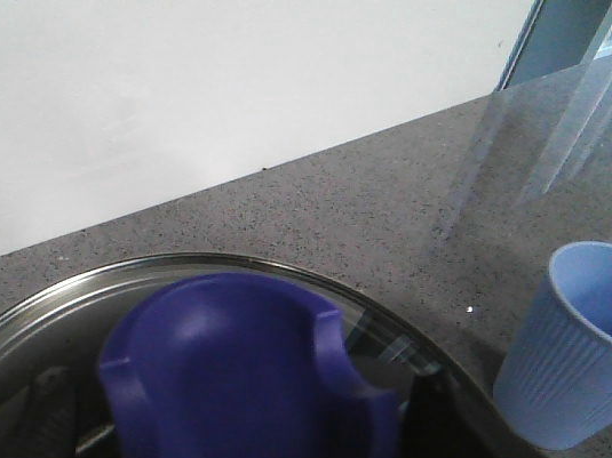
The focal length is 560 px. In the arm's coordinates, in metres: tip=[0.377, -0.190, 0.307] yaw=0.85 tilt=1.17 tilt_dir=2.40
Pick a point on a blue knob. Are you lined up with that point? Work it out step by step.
Blue knob: pixel (246, 411)
Where the gripper would land if it went straight down: (243, 421)
Offset right in the image ≈ 0.000 m
Offset up in the image ≈ 0.003 m
Image right, in the arm's axes = (cos(yaw), sin(yaw)) = (cos(0.85), sin(0.85)) = (0.660, 0.751)
Image up, in the arm's axes = (-sin(yaw), cos(yaw)) = (-0.751, 0.660)
Move = offset right · image right + offset up · image up = 0.000 · (0.660, 0.751) + 0.003 · (-0.751, 0.660) = (-0.002, 0.002) m
Target = tip + move = (0.377, -0.190) + (-0.002, 0.002) = (0.375, -0.188) m
Distance to move = √((-0.002)² + 0.002²) = 0.003 m
Lined up (within 0.02 m)? 0.003 < 0.02, so yes
